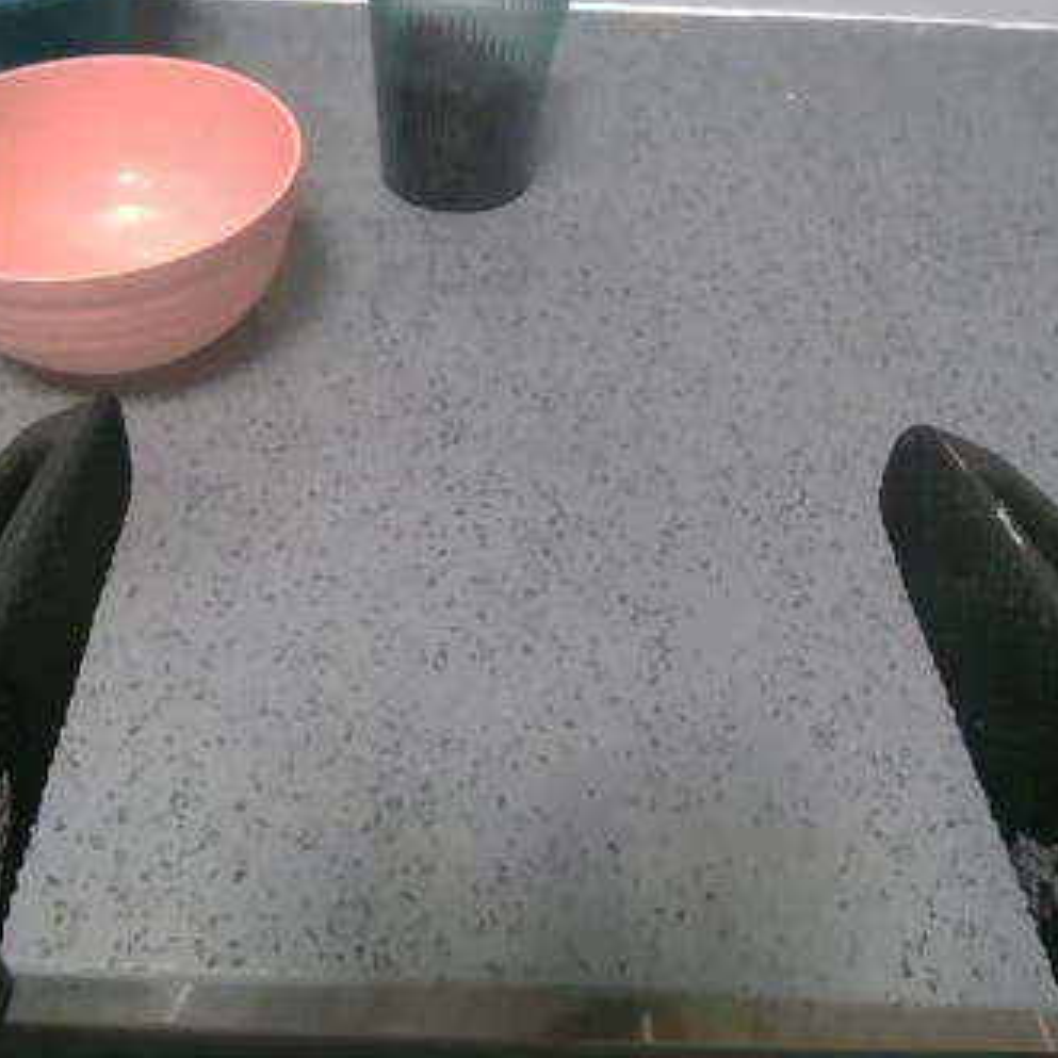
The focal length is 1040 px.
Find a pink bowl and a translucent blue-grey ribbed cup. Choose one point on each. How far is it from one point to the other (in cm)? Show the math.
Pink bowl: at (87, 180), depth ≈ 42.6 cm
Translucent blue-grey ribbed cup: at (471, 65), depth ≈ 41.4 cm
Gap in the image plane ≈ 16.3 cm
Depth gap = 42.6 − 41.4 = 1.2 cm
Straight-line distance = √(gap in the image plane² + depth gap²) = √(16.3² + 1.2²) = 16.3 cm
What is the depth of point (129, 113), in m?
0.417
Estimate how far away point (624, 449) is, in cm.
36.8
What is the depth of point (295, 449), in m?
0.366
